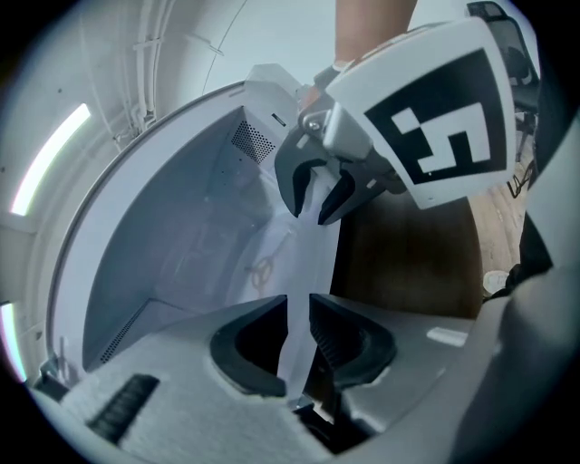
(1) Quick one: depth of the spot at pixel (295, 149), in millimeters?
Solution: The depth is 117mm.
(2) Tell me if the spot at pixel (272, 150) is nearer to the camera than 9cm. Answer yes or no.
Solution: No.
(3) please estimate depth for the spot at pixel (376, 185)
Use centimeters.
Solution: Maybe 12.2cm.
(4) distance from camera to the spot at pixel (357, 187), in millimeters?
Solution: Close to 132mm.
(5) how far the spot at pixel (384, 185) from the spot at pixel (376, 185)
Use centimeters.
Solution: I'd say 0.8cm.
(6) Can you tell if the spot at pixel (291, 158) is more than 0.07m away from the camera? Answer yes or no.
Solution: Yes.
